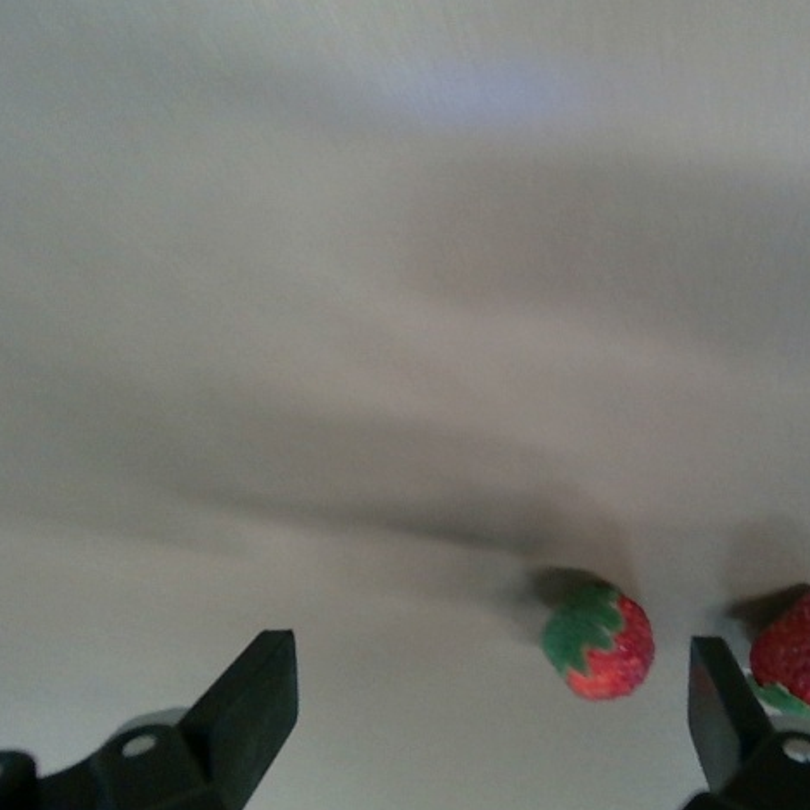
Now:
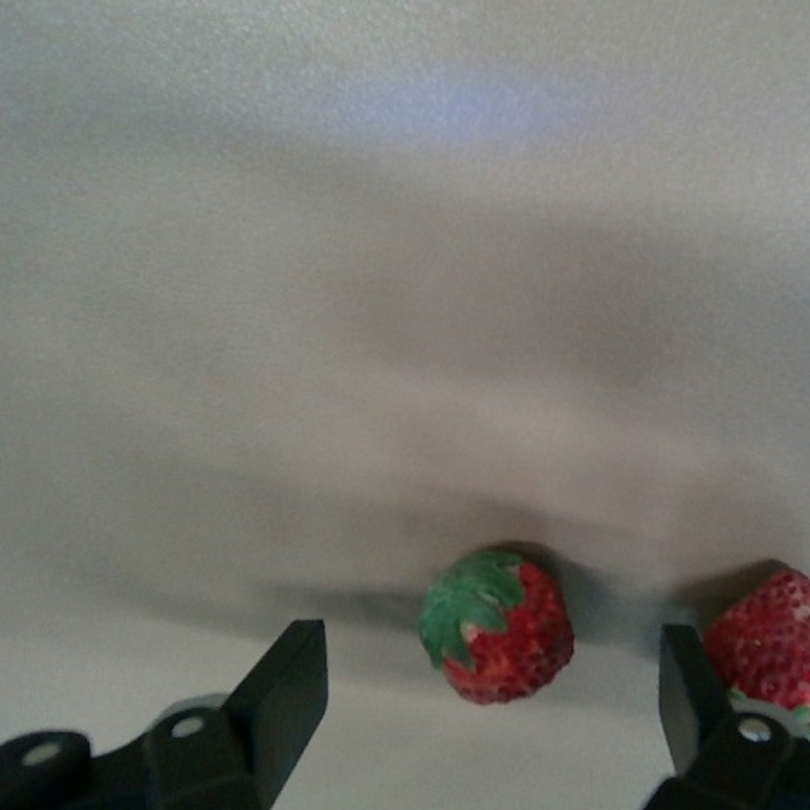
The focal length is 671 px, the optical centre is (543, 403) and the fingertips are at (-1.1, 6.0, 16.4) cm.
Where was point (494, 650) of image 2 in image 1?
[605, 664]
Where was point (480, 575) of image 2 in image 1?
[591, 609]
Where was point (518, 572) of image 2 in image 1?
[618, 605]
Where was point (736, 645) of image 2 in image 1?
[778, 651]
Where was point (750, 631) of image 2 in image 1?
[789, 641]
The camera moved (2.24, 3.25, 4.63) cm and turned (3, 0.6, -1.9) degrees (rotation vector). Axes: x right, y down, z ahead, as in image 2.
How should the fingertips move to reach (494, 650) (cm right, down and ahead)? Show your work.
In image 1: (605, 664)
Lens distortion: small
Without the rotation = (605, 664) rotated by (-3, -0.6, 1.9) degrees = (590, 707)
Parallax in x = 590 - 494 = 96 px
Pixels from centre = 590 - 543 = 47 px
Depth = (focal length * move right - pixels from centre * move ahead) / parallax = (671 * 2.24 - 47 * 4.63) / 96 = (1503.04 - 217.61) / 96 = 1285.43 / 96 = 13.4 cm
Right of the camera = (x - centre x) * depth / focal length = (494 - 543) * 13.4 / 671 = -1.0 cm
Down from the camera = (y - centre y) * depth / focal length = (650 - 403) * 13.4 / 671 = 4.9 cm
Offset = (right, down, depth) - fingertips = (-1.0, 4.9, 13.4) - (-1.1, 6.0, 16.4) = (0.1, -1.1, -3.0) cm
Between the fingers? maybe
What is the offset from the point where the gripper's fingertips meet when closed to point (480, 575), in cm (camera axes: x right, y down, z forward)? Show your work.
In image 1: (591, 609)
Lens distortion: small
Without the rotation = (591, 609) rotated by (-3, -0.6, 1.9) degrees = (577, 649)
Parallax in x = 577 - 480 = 97 px
Pixels from centre = 577 - 543 = 34 px
Depth = (focal length * move right - pixels from centre * move ahead) / parallax = (671 * 2.24 - 34 * 4.63) / 97 = (1503.04 - 157.42) / 97 = 1345.62 / 97 = 13.9 cm
Right of the camera = (x - centre x) * depth / focal length = (480 - 543) * 13.9 / 671 = -1.3 cm
Down from the camera = (y - centre y) * depth / focal length = (575 - 403) * 13.9 / 671 = 3.6 cm
Offset = (right, down, depth) - fingertips = (-1.3, 3.6, 13.9) - (-1.1, 6.0, 16.4) = (-0.2, -2.4, -2.5) cm
Between the fingers? no
